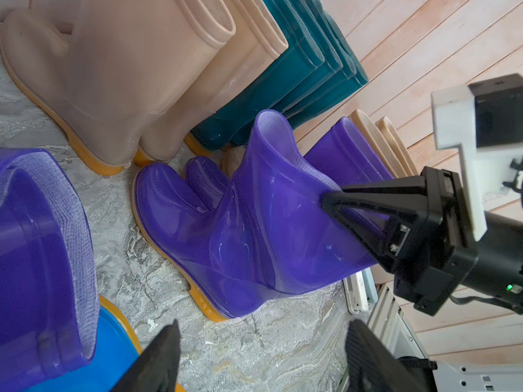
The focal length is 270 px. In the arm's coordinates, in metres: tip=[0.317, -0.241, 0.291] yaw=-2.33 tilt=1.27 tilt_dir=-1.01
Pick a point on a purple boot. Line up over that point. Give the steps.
Purple boot: at (253, 235)
Where the gripper would land: (86, 391)
Error right in the picture ≈ 0.072 m
Error up in the picture ≈ 0.111 m
Picture right, in the arm's axes = (cos(yaw), sin(yaw)) = (cos(-2.33), sin(-2.33)) = (-0.688, -0.725)
Picture up, in the arm's axes = (-sin(yaw), cos(yaw)) = (0.725, -0.688)
Move = error right × picture right + error up × picture up = 0.072 × (-0.688, -0.725) + 0.111 × (0.725, -0.688) = (0.031, -0.129) m
Goal = tip + move = (0.317, -0.241) + (0.031, -0.129) = (0.348, -0.370) m
Length of the move = √(0.031² + (-0.129)²) = 0.133 m
Lined up before the move (within 0.02 m)? 0.133 ≥ 0.02, so no
